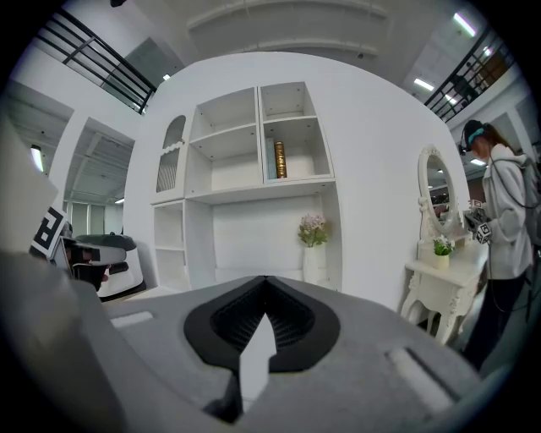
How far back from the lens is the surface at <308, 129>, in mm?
574 millimeters
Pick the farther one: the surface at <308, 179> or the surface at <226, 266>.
the surface at <226, 266>
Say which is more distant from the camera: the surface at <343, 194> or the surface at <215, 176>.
the surface at <215, 176>
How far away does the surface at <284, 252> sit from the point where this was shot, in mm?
721 millimeters
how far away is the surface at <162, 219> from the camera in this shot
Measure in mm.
667 millimeters
